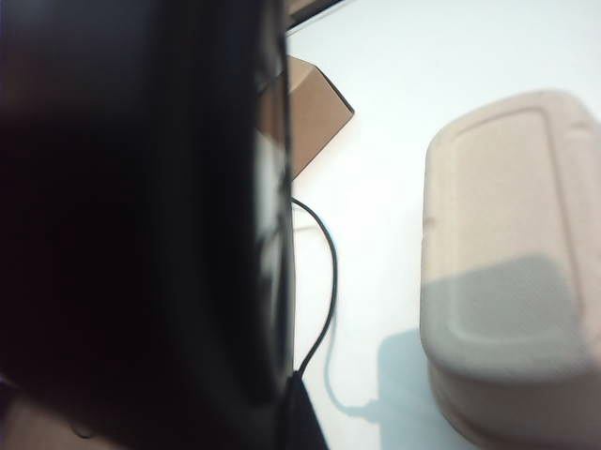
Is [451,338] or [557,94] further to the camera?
[557,94]

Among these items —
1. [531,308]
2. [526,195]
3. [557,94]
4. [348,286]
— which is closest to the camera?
[531,308]

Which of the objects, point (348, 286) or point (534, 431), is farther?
point (348, 286)

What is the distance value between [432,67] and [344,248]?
19.2 centimetres

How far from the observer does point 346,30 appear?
54.3 cm

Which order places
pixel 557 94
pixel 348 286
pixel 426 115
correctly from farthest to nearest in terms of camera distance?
pixel 426 115 → pixel 348 286 → pixel 557 94

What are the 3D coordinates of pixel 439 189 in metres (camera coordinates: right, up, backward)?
(0.072, 0.018, -0.232)

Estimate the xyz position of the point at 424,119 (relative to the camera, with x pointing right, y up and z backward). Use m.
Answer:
(0.098, 0.086, -0.351)

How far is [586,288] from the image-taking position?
0.160 m

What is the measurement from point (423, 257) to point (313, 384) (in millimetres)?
119

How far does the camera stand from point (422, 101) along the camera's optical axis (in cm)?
36.8

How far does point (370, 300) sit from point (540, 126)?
0.142m

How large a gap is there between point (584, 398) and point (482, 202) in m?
0.095

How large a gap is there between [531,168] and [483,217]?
33 millimetres

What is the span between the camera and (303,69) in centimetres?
39.0

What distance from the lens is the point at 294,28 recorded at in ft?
2.153

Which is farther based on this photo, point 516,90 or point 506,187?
point 516,90

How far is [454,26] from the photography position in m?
0.402

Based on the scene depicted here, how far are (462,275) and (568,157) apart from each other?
0.074m

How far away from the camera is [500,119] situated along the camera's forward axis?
235 mm

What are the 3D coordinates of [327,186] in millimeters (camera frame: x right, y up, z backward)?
(19, 34, -382)

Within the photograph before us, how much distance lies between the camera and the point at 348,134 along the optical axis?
1.336 ft

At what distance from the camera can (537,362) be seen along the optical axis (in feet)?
0.503
